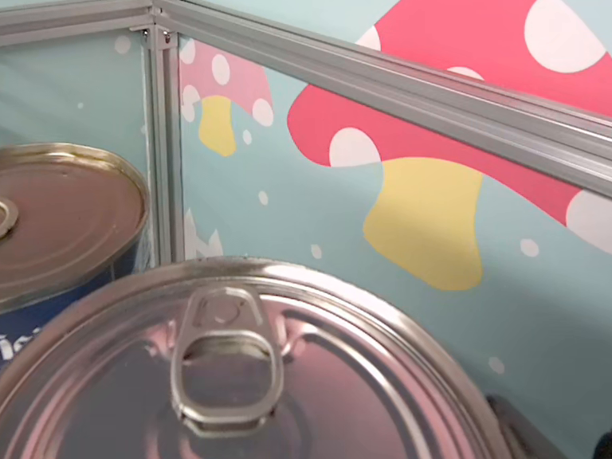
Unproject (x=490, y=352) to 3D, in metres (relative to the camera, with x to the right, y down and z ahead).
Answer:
(0.131, 0.080, 0.439)

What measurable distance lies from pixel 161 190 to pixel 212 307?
0.617m

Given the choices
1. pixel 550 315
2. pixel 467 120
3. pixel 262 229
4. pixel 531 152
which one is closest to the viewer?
pixel 531 152

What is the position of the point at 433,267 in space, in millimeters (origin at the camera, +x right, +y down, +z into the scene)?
(96, 24, 450)

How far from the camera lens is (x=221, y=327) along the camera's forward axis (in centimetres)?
10.0

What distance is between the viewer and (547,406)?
42.2cm

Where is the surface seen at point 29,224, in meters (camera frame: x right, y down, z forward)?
(-0.075, -0.001, 0.138)

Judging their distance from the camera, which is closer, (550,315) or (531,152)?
(531,152)

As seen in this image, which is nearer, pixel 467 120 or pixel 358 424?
pixel 358 424

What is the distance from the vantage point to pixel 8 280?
4.79 inches

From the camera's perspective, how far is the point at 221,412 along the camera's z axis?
0.091 m

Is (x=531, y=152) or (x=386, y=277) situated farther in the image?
(x=386, y=277)

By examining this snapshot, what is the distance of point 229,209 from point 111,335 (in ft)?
1.785

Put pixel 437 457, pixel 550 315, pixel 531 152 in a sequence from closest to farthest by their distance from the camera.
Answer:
pixel 437 457 < pixel 531 152 < pixel 550 315

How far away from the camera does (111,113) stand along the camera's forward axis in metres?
0.611

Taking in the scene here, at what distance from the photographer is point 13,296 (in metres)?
0.118

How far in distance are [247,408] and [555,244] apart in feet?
1.078

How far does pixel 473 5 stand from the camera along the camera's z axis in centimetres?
35.3

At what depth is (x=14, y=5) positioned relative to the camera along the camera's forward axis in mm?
480

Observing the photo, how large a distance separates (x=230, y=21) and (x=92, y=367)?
0.441m

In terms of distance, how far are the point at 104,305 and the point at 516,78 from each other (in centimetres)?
32.0

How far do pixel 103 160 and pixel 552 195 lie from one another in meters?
0.294

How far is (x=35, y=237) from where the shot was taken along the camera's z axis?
134 mm
